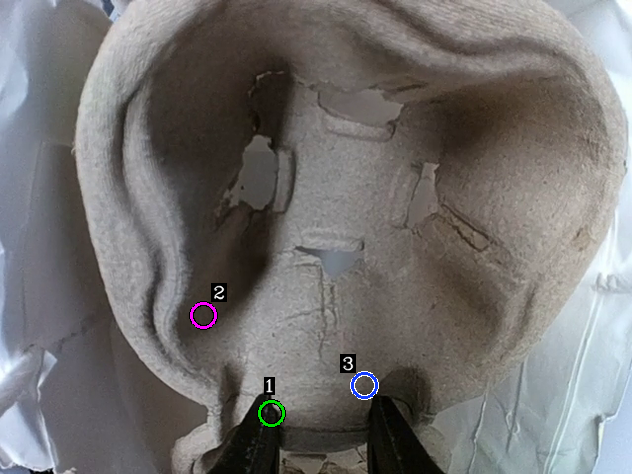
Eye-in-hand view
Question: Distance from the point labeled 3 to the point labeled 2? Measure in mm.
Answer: 46 mm.

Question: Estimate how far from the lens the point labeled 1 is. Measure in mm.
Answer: 83 mm.

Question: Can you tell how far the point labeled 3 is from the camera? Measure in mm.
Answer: 84 mm.

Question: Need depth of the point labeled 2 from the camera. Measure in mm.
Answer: 79 mm.

